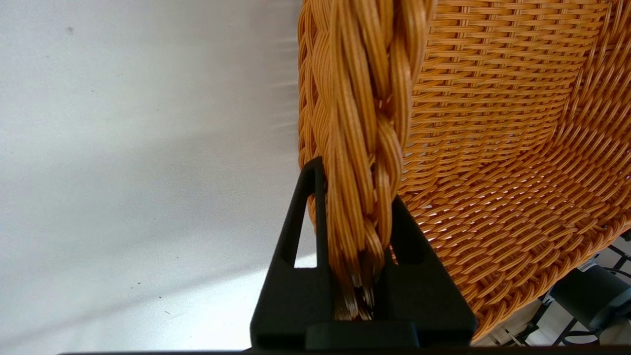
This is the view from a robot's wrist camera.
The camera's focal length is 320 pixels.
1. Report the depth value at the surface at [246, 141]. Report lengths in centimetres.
17.5 centimetres
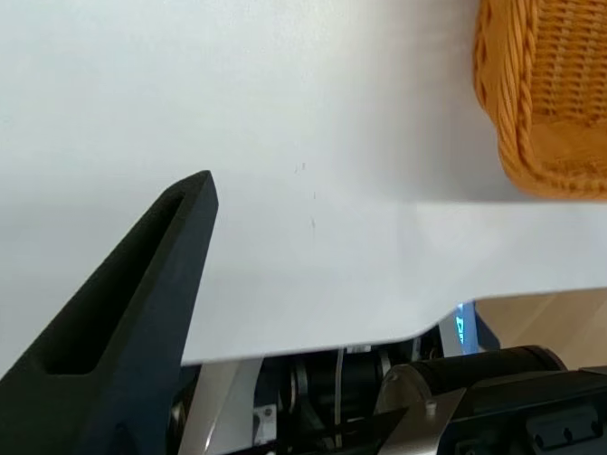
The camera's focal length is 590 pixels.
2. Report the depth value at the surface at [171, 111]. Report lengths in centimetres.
31.7 centimetres
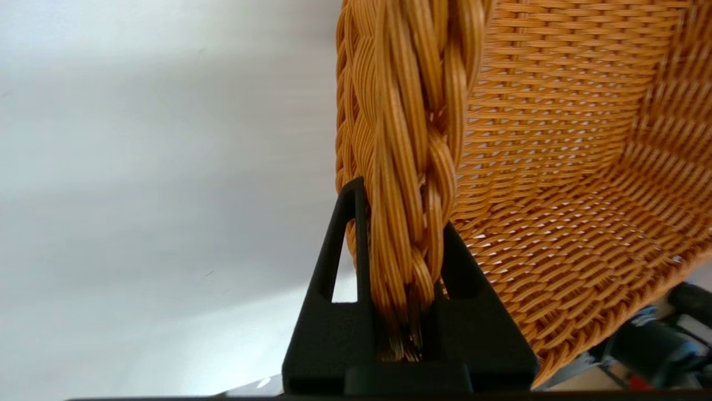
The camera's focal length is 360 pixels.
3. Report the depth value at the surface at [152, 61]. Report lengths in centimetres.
18.5 centimetres
